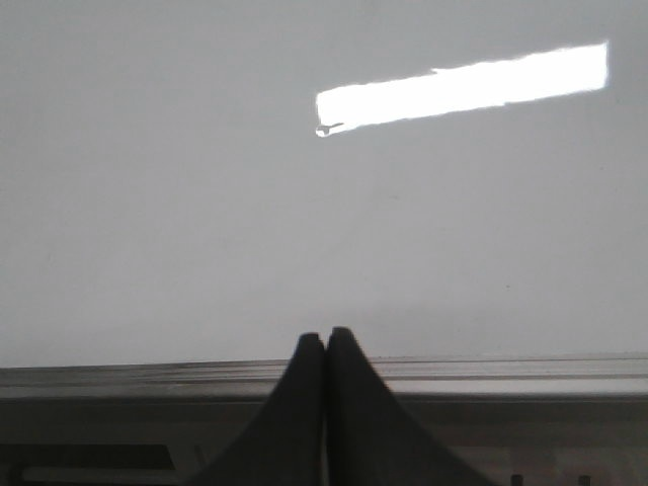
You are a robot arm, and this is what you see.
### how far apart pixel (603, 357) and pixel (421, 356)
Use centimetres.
8.5 cm

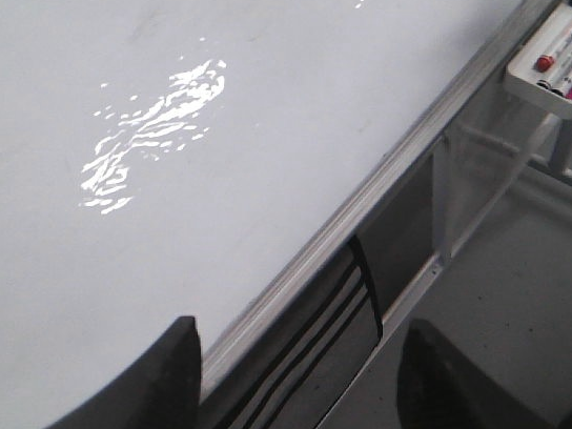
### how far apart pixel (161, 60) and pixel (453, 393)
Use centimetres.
24.2 cm

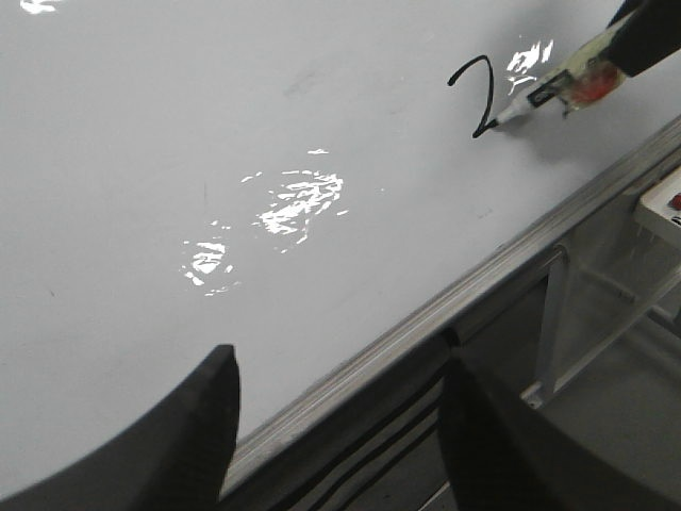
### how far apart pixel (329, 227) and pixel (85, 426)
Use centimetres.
16.4 cm

